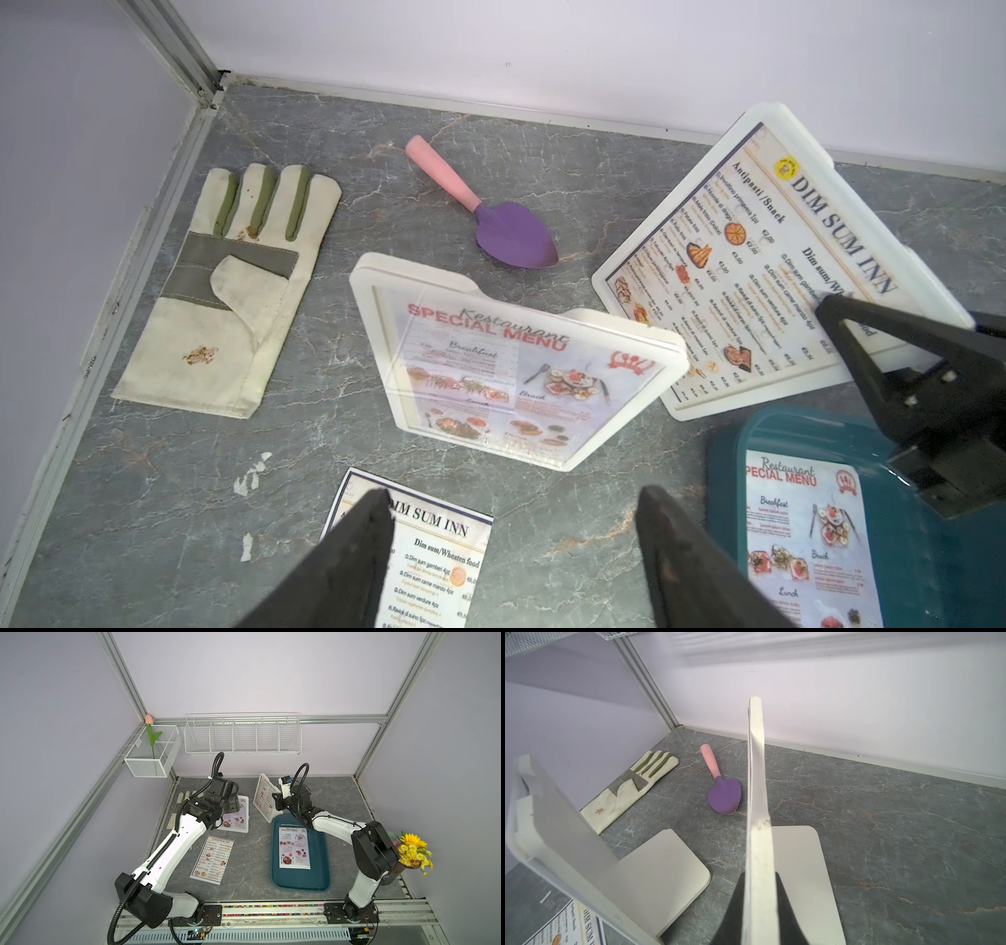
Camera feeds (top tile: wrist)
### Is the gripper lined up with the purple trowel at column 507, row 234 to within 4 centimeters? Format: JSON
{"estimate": true}

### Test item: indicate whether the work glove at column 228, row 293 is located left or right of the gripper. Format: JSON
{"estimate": "left"}

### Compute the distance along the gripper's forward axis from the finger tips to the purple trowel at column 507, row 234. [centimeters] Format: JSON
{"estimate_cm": 34}

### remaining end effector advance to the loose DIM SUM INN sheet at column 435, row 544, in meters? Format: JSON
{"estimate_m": 0.13}

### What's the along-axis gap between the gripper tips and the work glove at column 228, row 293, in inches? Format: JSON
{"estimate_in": 10}

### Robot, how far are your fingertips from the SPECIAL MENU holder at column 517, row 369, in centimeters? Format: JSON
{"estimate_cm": 11}

